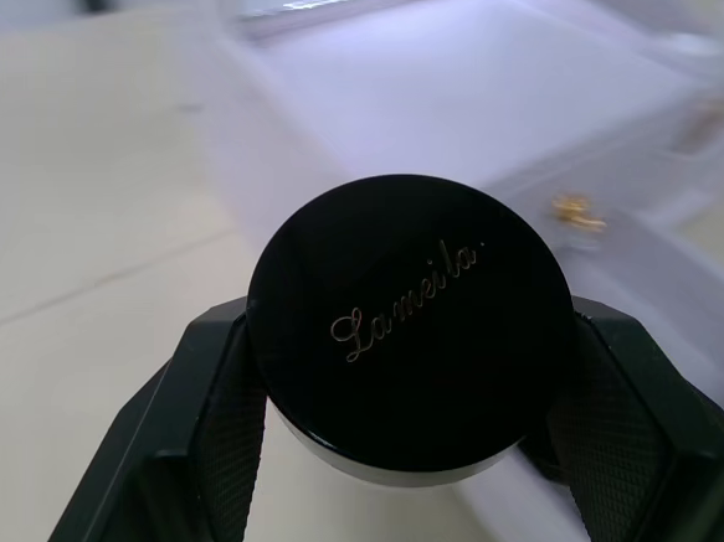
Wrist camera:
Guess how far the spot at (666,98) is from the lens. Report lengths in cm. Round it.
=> 18 cm
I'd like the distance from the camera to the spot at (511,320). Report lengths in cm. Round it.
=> 8 cm
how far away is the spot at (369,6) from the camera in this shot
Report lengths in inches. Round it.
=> 9 in
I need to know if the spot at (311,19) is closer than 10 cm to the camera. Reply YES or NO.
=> NO
